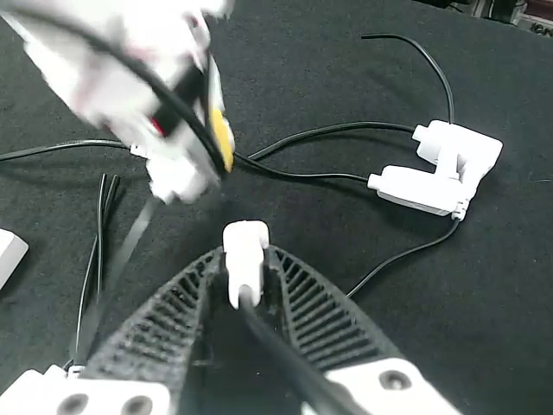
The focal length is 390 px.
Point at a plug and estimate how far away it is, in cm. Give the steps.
Location: (244, 247)
Endpoints: (225, 264), (263, 264)
Span in pixels = 263 - 225 = 38 px
Physical span ≈ 1.2 cm
Depth = focal length × physical span / span in pixels = 390 × 1.2 / 38 = 12.3 cm
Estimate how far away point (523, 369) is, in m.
0.220
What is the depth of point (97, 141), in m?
0.298
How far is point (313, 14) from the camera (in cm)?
37.1
